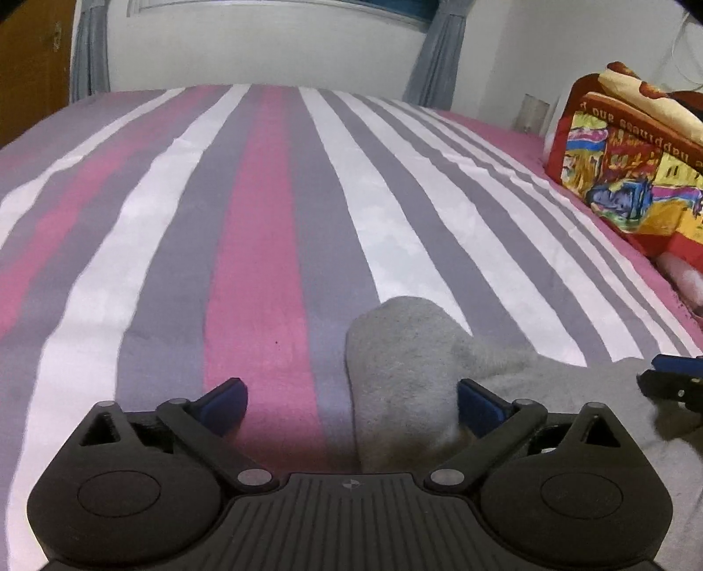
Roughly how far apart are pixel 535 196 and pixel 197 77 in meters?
1.559

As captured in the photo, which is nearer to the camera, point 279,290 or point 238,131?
point 279,290

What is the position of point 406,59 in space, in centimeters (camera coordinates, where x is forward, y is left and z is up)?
(138.4, -27.0, 133.0)

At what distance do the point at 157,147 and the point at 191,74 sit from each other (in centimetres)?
133.3

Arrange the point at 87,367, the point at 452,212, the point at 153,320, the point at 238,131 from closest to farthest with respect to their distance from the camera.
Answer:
1. the point at 87,367
2. the point at 153,320
3. the point at 452,212
4. the point at 238,131

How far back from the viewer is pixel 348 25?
1.189 meters

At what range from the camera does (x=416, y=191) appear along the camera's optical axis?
0.328 metres

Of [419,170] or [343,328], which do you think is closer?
[343,328]

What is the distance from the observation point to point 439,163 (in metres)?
0.433

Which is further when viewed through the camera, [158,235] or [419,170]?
[419,170]

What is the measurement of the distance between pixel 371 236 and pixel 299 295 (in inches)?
3.50

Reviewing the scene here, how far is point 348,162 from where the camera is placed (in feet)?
1.158

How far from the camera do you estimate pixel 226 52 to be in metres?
1.115

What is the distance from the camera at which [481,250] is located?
26.6 cm

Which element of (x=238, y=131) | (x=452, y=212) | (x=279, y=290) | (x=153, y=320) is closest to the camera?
(x=153, y=320)

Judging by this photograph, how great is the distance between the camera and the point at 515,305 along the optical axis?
0.218 m

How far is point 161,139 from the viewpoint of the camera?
0.334 m

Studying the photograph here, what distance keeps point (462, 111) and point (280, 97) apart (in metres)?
1.489

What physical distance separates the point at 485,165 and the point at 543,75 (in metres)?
1.389

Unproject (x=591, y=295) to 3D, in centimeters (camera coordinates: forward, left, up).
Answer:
(26.3, -23.3, 1.0)

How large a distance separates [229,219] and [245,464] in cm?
19.9

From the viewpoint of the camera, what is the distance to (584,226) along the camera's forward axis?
0.424 metres

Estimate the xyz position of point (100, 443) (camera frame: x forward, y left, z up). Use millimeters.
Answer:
(65, 73, -39)
